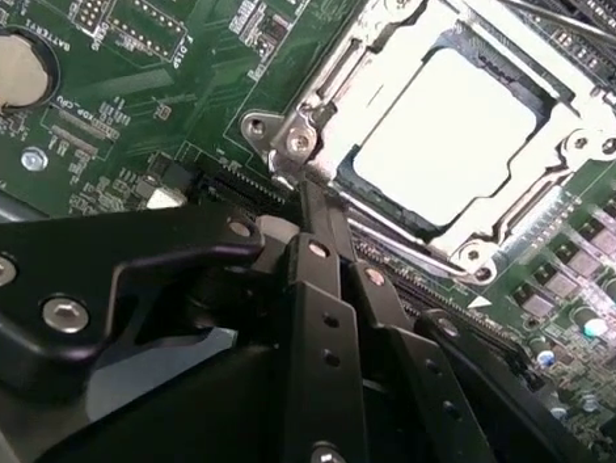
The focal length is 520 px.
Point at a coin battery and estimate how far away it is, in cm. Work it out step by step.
Location: (8, 67)
Opposite edges: (4, 29), (27, 106)
Size in the image = sqrt((27 - 4)^2 + (106 - 29)^2) = 80 px
True size ≈ 2.1 cm
Distance from the camera = focal length * true size / size in the image = 520 * 2.1 / 80 = 13.7 cm
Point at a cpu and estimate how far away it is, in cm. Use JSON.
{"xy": [458, 139], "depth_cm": 15.4}
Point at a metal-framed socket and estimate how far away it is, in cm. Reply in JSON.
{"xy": [312, 106], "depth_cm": 15.2}
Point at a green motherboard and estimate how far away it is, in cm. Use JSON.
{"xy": [174, 22], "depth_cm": 14.5}
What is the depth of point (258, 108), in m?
0.16
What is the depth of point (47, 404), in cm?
7.0
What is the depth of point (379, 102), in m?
0.15
